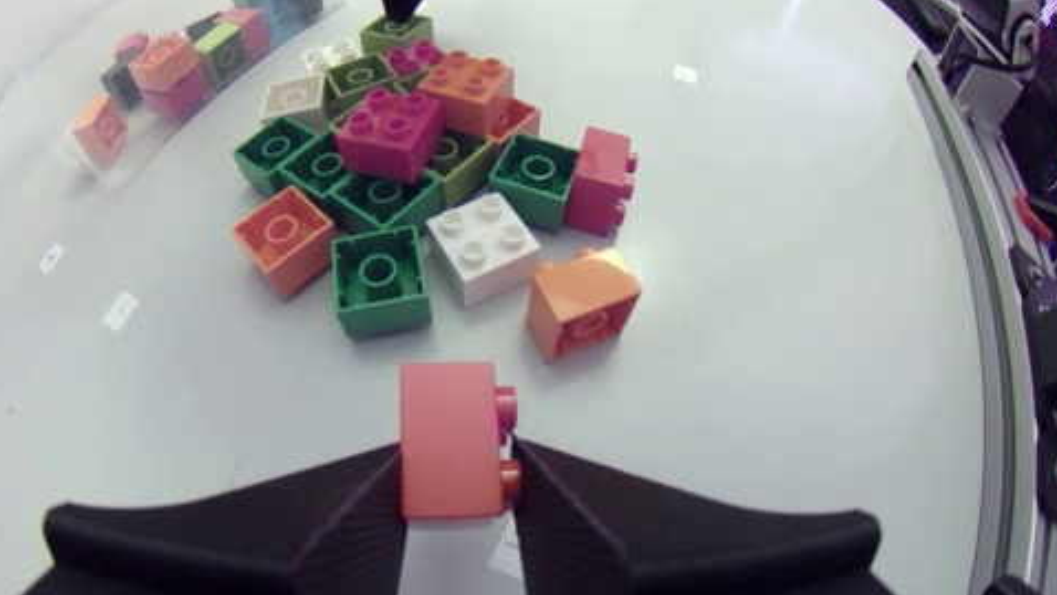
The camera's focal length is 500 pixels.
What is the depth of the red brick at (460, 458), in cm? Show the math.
Actual span ~ 3.0 cm
Opposite edges: (457, 364), (462, 519)
Apparent span = sqrt((462 - 457)**2 + (519 - 364)**2) = 155 px
Depth = focal length * actual span / apparent span = 500 * 3.0 / 155 = 9.7 cm
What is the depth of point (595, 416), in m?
0.166
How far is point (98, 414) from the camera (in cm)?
17.0
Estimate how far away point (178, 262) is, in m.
0.206
